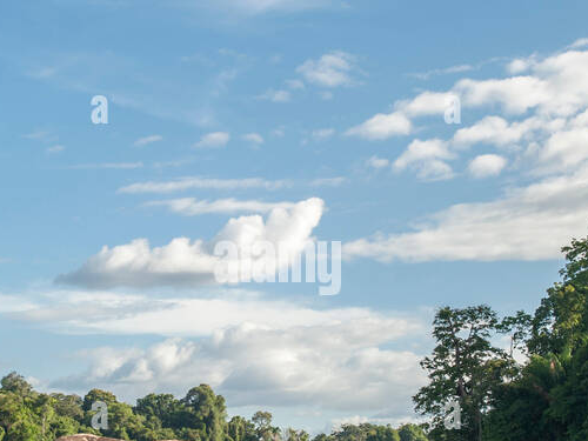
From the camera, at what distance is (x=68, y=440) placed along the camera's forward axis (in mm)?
39633

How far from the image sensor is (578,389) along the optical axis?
45.9m

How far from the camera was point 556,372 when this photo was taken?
50.2 m

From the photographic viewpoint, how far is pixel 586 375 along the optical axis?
45318 millimetres

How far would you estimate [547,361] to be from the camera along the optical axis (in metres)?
51.0

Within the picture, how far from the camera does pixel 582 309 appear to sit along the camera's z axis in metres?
54.5
